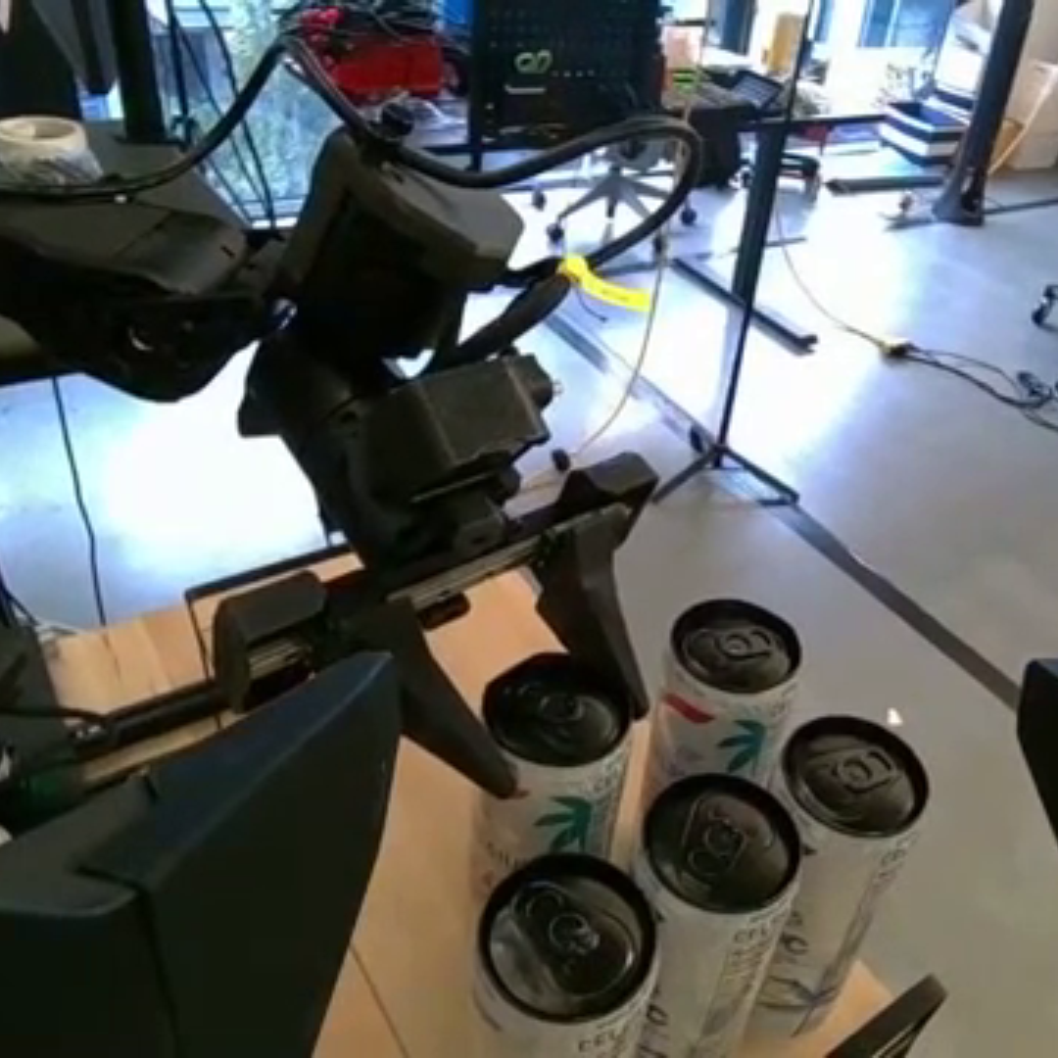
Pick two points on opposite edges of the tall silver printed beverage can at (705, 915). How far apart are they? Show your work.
True size ~ 4.2 cm
Edge pixels: (656, 915), (786, 915)
Size in the image = 786 - 656 = 130 px
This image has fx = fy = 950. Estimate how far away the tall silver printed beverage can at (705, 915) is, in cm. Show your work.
Depth = focal length * true size / size in the image = 950 * 4.2 / 130 = 30.7 cm
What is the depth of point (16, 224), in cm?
35.0
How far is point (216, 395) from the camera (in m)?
2.636
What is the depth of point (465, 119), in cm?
231.3
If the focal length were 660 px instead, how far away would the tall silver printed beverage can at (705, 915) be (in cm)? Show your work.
Depth = focal length * true size / size in the image = 660 * 4.2 / 130 = 21.3 cm
